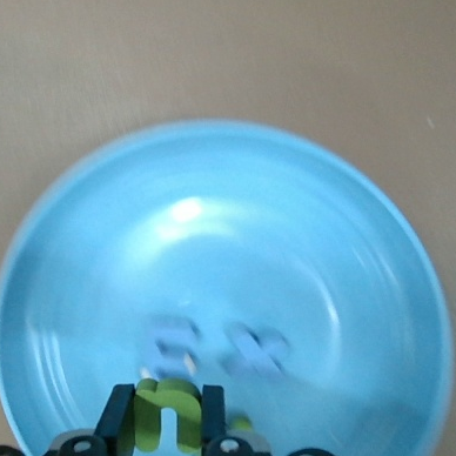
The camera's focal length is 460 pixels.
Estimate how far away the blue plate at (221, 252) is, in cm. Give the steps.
Physical size ≈ 19.2 cm
Edge pixels: (1, 276), (448, 322)
Apparent size = √((448 - 1)² + (322 - 276)²) = 449 px
Depth = focal length · physical size / apparent size = 460 · 19.2 / 449 = 19.7 cm
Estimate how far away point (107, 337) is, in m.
0.221
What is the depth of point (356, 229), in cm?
19.7
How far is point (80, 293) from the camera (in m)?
0.217
